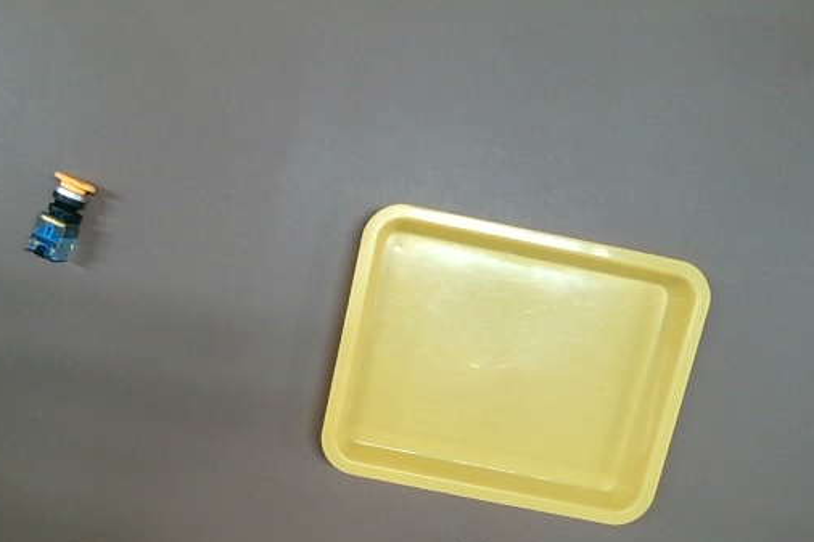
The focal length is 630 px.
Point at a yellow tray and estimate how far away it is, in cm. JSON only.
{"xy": [513, 362], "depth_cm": 61.7}
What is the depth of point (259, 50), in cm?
58.1
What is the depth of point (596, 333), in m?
0.611
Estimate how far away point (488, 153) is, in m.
0.590
